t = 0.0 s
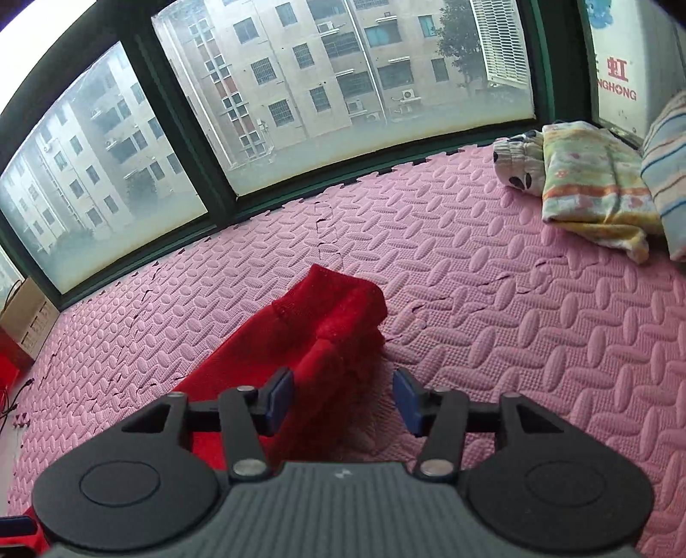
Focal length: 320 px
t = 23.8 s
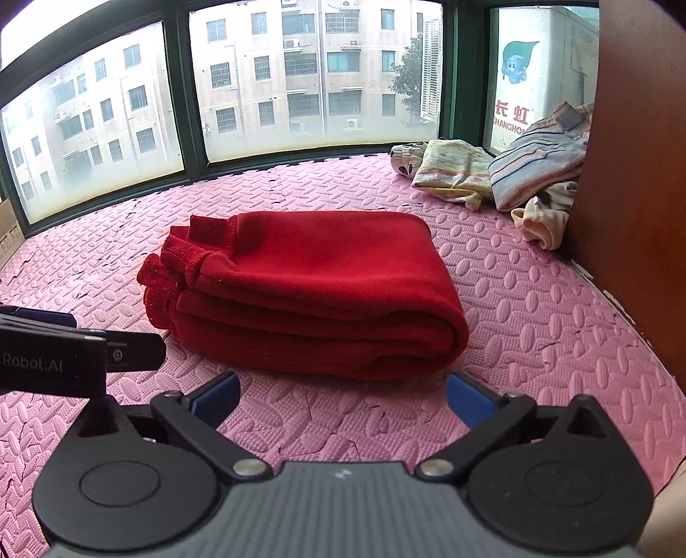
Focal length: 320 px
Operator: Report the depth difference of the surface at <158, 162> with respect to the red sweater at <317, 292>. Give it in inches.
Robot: 16.6 in
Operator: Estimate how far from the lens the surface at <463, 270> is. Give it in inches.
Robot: 12.4 in
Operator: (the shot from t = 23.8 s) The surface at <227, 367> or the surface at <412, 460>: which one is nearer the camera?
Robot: The surface at <412, 460>
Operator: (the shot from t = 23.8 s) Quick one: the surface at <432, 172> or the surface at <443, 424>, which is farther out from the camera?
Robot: The surface at <432, 172>
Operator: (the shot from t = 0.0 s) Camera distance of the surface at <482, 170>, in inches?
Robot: 14.3 in
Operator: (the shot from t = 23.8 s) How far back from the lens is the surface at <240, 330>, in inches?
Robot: 8.4 in
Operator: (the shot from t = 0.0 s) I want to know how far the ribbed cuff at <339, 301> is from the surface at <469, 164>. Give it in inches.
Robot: 12.5 in
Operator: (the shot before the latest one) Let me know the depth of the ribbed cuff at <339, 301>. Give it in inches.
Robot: 7.8 in
